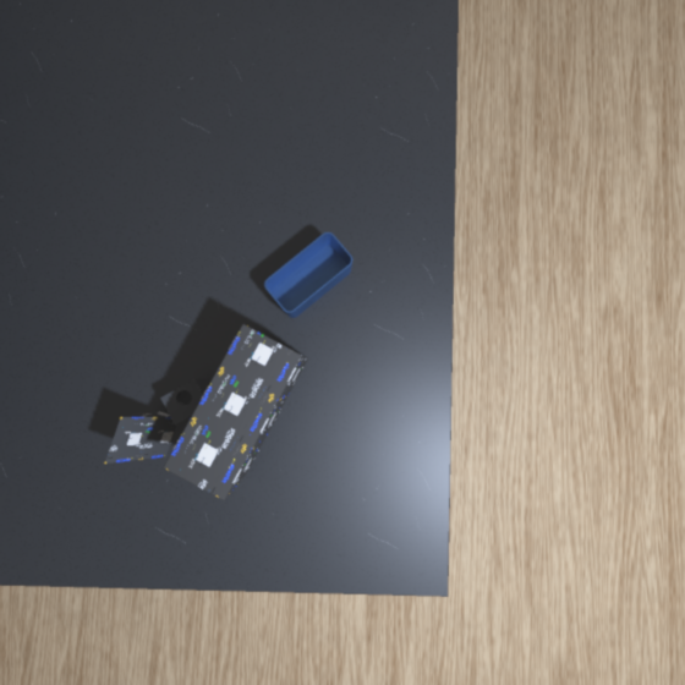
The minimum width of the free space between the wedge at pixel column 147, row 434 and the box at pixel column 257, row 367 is 4.6 cm.
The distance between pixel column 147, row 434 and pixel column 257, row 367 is 23.8 cm.
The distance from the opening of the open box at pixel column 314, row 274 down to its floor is 6.6 cm.
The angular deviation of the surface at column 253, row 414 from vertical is 90°.
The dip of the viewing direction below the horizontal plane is 86°.
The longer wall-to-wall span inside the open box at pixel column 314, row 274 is 14.0 cm.
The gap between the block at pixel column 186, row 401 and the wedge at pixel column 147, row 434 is 0.9 cm.
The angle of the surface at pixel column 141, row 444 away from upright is 20°.
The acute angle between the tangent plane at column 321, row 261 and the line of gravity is 89°.
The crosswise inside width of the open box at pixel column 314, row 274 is 6.5 cm.
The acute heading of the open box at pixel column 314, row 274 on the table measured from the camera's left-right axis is 40°.
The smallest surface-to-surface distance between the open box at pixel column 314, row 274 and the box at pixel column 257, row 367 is 5.0 cm.
